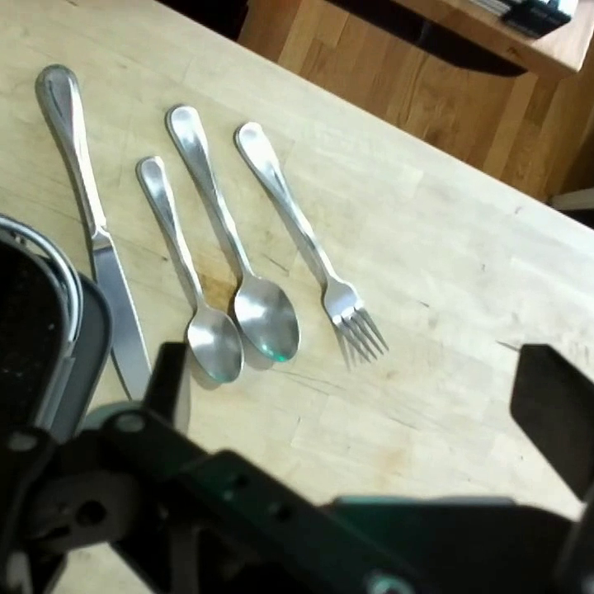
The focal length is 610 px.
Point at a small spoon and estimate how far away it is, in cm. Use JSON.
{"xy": [214, 341], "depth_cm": 43.2}
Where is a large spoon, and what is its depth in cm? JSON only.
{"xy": [261, 308], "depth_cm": 43.5}
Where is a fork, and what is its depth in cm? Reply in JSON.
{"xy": [342, 302], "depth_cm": 45.5}
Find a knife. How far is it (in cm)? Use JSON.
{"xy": [56, 81], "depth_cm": 40.1}
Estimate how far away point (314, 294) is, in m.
0.45
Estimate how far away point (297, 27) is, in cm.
135.0
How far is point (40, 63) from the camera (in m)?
0.41
